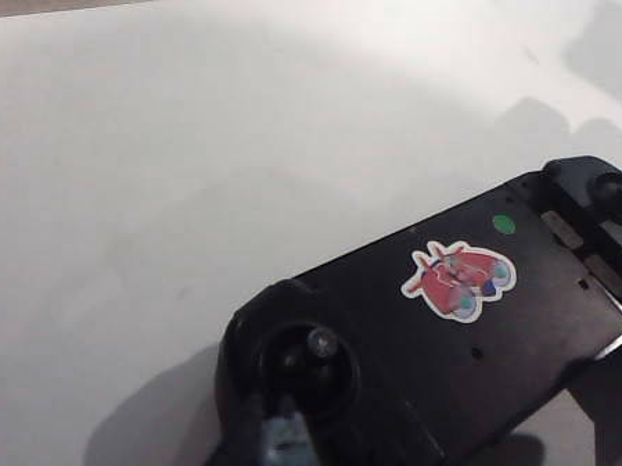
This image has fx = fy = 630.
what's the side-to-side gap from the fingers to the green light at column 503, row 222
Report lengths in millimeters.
Right: 82 mm.

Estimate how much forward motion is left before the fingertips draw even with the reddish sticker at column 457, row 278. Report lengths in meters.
0.127 m.

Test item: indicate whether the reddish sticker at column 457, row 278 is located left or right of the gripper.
Right.

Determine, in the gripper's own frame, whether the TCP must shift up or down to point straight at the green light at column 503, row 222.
Down.

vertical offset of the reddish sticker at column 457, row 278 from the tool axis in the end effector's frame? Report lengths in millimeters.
Down: 75 mm.

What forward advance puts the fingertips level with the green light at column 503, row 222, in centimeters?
16.1 cm.

